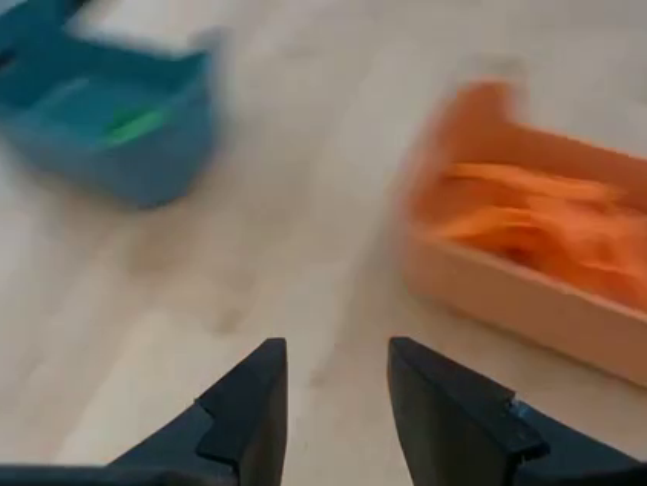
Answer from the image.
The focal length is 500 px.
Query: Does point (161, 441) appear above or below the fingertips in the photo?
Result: Below.
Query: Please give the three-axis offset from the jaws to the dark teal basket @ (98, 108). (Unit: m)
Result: 0.139 m left, 0.051 m up, 0.254 m forward.
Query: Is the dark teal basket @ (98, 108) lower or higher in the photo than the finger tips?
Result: Higher.
